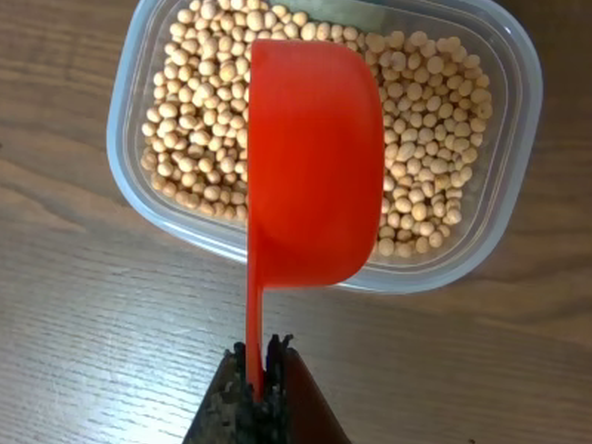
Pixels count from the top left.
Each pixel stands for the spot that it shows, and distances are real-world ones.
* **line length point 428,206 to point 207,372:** 6in
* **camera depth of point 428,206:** 8in
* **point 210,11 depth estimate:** 8in
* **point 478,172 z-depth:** 8in
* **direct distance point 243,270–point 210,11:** 5in
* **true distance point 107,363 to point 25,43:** 8in
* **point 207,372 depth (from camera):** 11in
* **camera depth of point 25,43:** 10in
